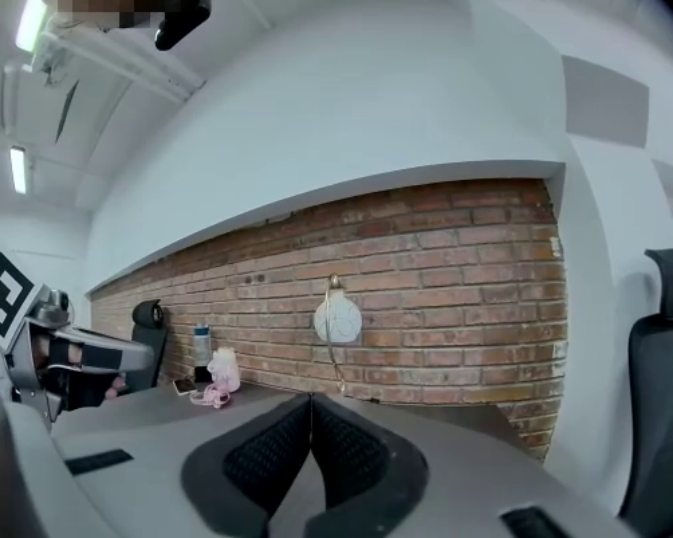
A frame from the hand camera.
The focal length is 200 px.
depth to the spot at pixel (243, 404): 524 mm
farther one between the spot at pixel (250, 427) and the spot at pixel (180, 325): the spot at pixel (180, 325)
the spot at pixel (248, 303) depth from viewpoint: 776 mm
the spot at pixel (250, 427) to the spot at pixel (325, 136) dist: 737 mm
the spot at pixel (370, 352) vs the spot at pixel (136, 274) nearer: the spot at pixel (370, 352)
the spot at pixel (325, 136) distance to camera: 607 mm
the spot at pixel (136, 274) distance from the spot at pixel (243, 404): 1611 mm
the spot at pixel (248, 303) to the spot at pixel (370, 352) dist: 519 mm
